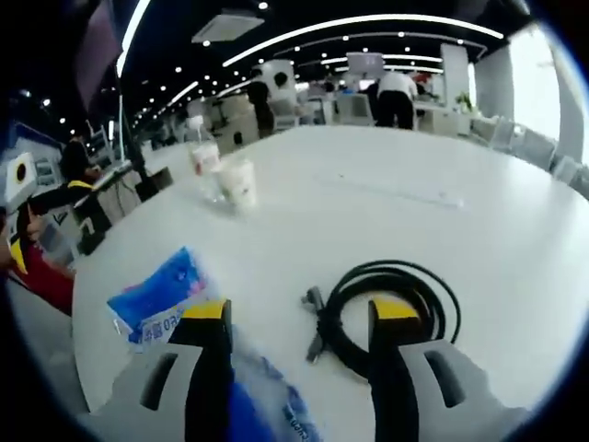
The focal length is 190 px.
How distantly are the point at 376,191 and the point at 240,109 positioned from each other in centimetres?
542.5

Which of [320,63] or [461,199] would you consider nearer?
[461,199]

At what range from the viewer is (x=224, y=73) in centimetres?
407.3

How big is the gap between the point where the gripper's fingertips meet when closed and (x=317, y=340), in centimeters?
4.1

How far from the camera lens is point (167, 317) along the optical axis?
136 mm

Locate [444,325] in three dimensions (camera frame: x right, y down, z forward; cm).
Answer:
(11.6, 8.6, 10.6)

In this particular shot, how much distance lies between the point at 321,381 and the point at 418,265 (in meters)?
0.142

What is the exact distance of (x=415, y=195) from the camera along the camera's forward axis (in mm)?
280

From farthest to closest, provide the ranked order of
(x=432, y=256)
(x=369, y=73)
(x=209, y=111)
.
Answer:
(x=209, y=111)
(x=369, y=73)
(x=432, y=256)

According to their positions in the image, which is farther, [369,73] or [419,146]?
[369,73]

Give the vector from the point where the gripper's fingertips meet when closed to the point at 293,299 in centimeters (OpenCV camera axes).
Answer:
(-1.6, 2.1, 4.4)

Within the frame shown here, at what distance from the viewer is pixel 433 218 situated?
22.7cm

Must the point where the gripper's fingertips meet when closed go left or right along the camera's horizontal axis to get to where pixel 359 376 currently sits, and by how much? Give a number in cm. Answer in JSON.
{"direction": "right", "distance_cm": 3.3}

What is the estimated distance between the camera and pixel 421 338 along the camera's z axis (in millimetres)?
60

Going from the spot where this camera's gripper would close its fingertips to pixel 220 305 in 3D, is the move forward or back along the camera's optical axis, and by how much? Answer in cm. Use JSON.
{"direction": "back", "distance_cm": 3.2}

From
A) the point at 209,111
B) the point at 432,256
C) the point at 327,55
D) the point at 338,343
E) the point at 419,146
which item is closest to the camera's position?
the point at 338,343

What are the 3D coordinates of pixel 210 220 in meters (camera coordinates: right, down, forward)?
(-0.152, 0.005, 0.315)

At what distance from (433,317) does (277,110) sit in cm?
304.5

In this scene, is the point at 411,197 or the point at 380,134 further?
the point at 380,134

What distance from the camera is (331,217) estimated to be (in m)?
0.267

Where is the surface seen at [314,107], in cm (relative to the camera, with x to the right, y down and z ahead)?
(28.1, -197.2, 310.2)

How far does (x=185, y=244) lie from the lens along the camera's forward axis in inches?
10.53

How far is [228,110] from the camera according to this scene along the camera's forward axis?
453.8 centimetres

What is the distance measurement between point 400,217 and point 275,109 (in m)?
2.917

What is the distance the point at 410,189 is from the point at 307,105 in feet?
11.057

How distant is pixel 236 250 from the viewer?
0.241 metres

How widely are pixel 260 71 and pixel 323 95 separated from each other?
49.61 inches
